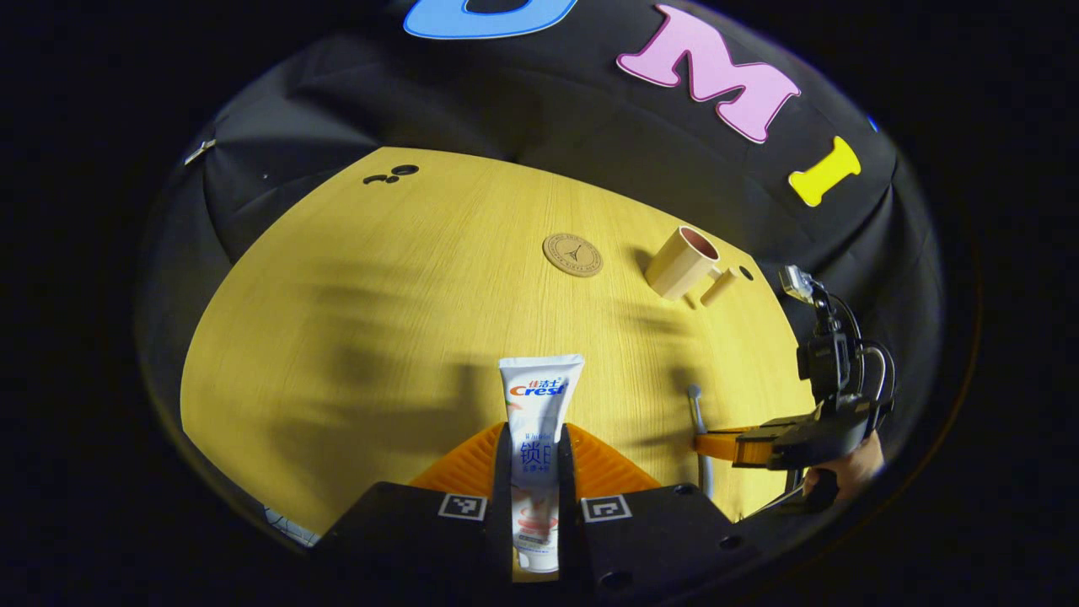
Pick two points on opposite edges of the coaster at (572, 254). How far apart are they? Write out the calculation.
Real span: about 9.4 cm
Edges: (544, 240), (601, 269)
Span in pixels = sqrt((601 - 544)^2 + (269 - 240)^2) = 64 px
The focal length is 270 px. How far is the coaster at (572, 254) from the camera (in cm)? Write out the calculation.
Depth = focal length * real span / span in pixels = 270 * 9.4 / 64 = 39.7 cm
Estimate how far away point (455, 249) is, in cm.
31.5
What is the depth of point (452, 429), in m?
0.195
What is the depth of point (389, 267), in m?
0.269
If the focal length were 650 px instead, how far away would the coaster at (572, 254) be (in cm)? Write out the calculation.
Depth = focal length * real span / span in pixels = 650 * 9.4 / 64 = 95.5 cm
